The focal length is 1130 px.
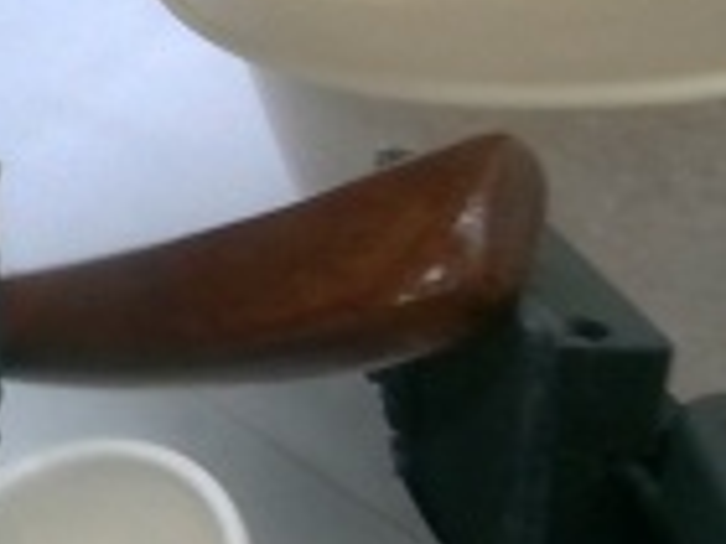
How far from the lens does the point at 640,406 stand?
3.18 inches

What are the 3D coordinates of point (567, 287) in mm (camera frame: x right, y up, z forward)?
(14, -1, 86)

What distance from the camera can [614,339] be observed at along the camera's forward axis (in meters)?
0.080

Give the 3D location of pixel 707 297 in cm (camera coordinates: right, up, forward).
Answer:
(4.8, -0.3, 18.1)

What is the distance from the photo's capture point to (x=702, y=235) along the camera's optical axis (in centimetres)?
17.3

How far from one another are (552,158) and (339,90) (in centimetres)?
3.1

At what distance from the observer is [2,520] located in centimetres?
20.2

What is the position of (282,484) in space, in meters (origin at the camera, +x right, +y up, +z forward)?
(-0.020, -0.051, 0.278)

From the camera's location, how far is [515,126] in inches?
6.46

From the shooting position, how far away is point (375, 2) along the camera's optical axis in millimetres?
147

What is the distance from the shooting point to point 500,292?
83 mm

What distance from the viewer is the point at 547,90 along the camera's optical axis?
145 mm

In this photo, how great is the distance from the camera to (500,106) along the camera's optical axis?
0.487 ft

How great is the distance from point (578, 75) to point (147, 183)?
0.256 metres
